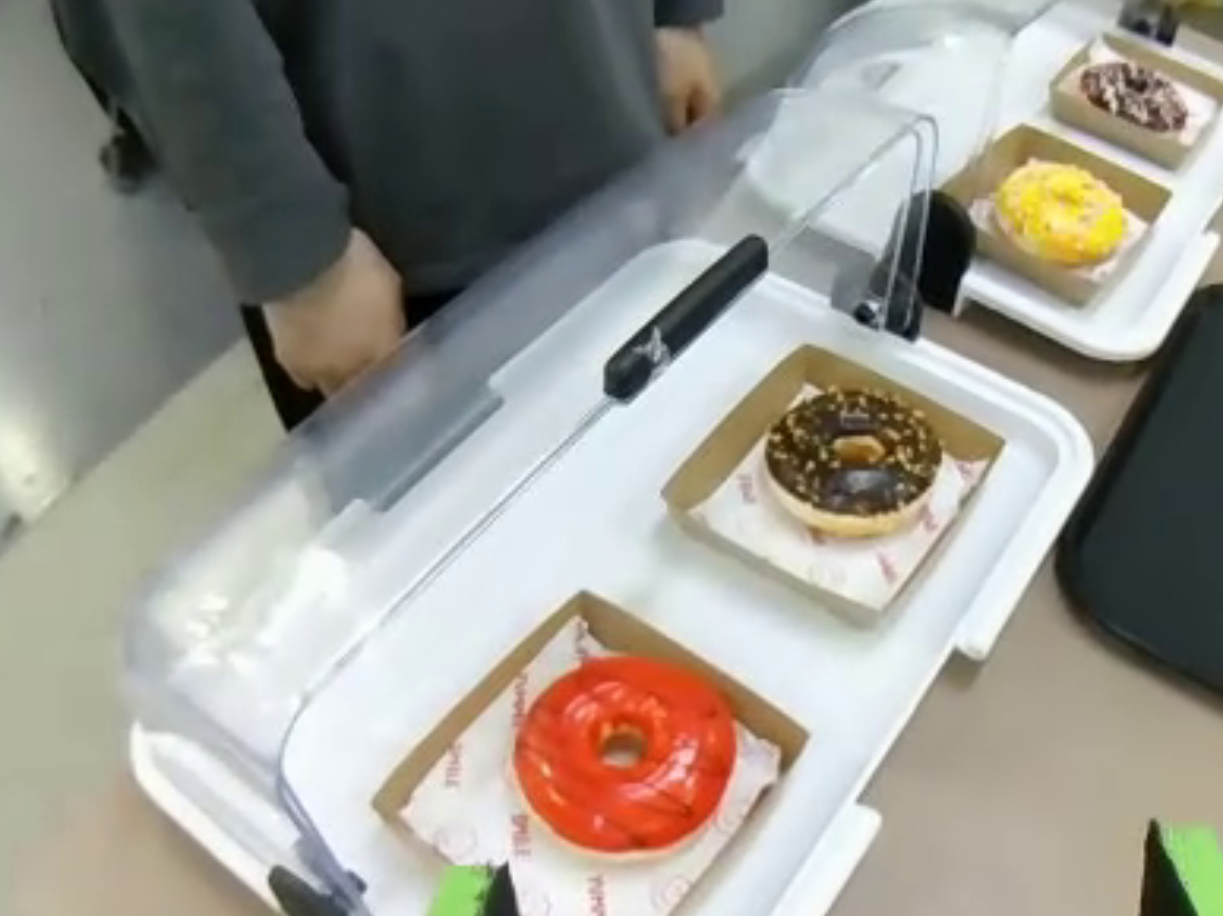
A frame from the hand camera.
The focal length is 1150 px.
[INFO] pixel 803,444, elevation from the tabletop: 0.036 m
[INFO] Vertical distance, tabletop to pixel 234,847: 0.023 m
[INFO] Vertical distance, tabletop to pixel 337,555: 0.180 m
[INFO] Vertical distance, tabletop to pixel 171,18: 0.209 m
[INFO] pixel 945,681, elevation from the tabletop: 0.000 m
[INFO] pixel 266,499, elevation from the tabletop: 0.175 m
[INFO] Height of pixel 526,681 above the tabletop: 0.021 m
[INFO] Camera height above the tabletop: 0.469 m
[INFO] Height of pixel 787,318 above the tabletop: 0.020 m
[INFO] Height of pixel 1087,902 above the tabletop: 0.000 m
